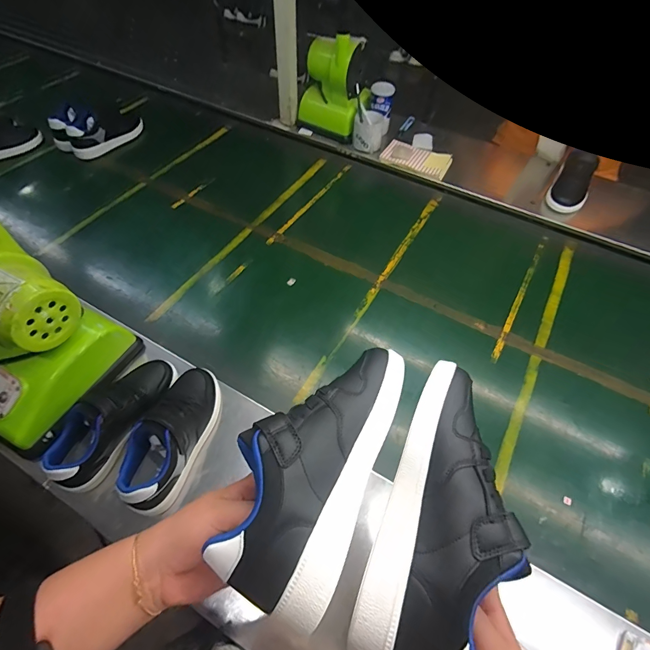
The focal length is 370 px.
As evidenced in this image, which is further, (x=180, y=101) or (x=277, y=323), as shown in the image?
(x=180, y=101)

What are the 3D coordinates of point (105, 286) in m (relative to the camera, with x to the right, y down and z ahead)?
(-0.463, -0.081, 0.778)

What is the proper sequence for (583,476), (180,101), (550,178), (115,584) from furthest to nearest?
1. (180,101)
2. (550,178)
3. (583,476)
4. (115,584)

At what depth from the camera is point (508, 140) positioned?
1.132 meters

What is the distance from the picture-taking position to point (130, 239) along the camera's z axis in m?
0.868

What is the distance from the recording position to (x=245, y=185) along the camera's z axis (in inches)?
41.14

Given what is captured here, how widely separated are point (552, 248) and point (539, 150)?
1.207ft

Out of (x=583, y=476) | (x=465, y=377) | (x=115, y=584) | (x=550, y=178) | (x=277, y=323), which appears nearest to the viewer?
(x=115, y=584)

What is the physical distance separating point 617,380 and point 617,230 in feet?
2.015

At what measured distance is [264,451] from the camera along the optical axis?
0.887 ft

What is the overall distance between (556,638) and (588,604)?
0.223ft

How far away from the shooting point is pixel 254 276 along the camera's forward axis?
0.814 meters

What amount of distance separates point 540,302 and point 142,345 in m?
0.819

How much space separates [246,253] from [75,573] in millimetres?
679

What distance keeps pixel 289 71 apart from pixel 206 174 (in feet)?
1.182

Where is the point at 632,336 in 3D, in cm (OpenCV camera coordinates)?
(62.7, 2.4, 75.4)

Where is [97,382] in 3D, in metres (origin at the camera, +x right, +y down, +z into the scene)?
(-0.381, 0.096, 0.619)

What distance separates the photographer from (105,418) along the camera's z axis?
1.678 ft

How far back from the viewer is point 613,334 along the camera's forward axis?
29.75 inches

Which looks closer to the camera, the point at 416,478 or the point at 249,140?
the point at 416,478

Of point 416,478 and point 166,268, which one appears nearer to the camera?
point 416,478

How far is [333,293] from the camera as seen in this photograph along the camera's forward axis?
0.814 metres

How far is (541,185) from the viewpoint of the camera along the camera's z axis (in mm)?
1090
